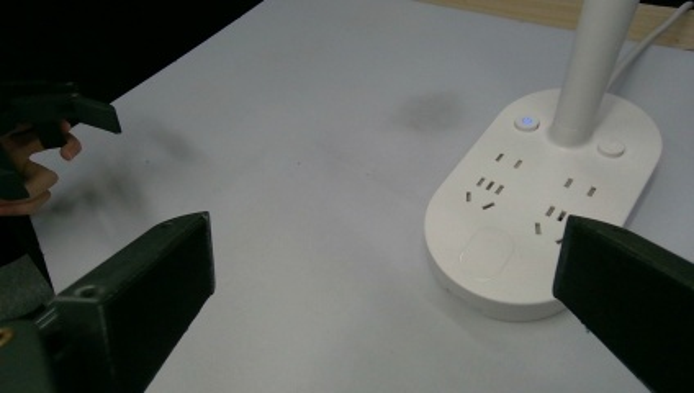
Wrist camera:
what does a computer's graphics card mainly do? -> renders images for the display
Is it the case that the point at (207, 74) lies farther from the camera than the point at (171, 254)? (Y/N) -> Y
how far away is the lit blue button at (526, 123) from the camera in this shot
Round it. -> Close to 0.24 meters.
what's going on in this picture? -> a white base with outlet slots, buttons and an upright post sits on a pale tabletop between two dark gripper jaws, with part of a hand visible at the left.
How much farther into the scene does the point at (275, 279) lie than the point at (668, 282)? Round it. -> It's 0.20 meters deeper.
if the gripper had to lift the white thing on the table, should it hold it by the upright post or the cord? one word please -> post
